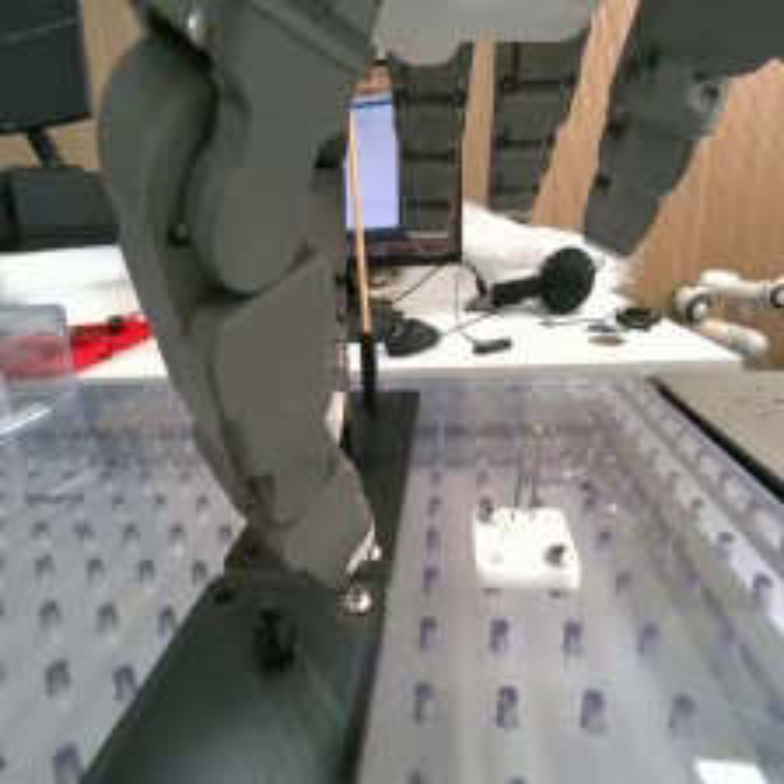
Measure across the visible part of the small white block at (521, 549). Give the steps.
True size ≈ 3.9 cm
Edges: (474, 549), (575, 549)
Size in pixels = 575 - 474 = 101 px
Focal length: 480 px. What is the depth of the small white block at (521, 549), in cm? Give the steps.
Distance from the camera = focal length · true size / size in pixels = 480 · 3.9 / 101 = 18.5 cm
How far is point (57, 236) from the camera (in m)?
1.106
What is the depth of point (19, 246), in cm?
105.3
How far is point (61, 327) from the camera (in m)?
0.399
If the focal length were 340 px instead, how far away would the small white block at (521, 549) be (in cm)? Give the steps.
Distance from the camera = focal length · true size / size in pixels = 340 · 3.9 / 101 = 13.1 cm
